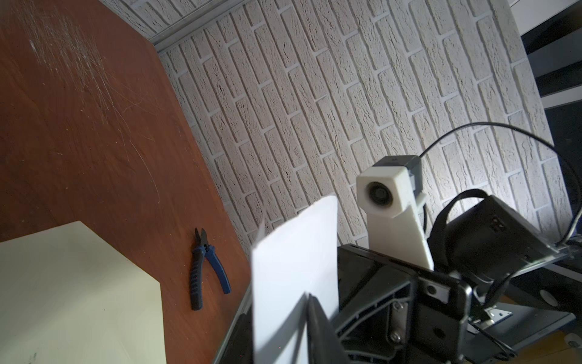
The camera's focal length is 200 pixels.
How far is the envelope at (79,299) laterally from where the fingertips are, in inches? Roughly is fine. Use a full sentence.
The horizontal offset in the image from the tool tip to the envelope at (79,299) is 8 inches to the left.
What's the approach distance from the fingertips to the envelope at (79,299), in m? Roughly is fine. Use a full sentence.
The fingertips would draw level with the envelope at (79,299) after a forward move of 0.08 metres.
